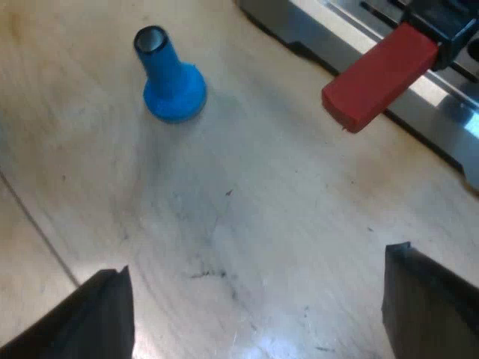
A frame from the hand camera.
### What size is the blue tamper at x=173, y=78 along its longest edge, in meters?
Roughly 0.072 meters.

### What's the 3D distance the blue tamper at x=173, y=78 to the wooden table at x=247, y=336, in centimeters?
Roughly 19.1 centimeters.

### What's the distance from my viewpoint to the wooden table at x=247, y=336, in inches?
Roughly 11.8 inches.

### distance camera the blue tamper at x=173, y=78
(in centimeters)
Roughly 34.0 centimeters.

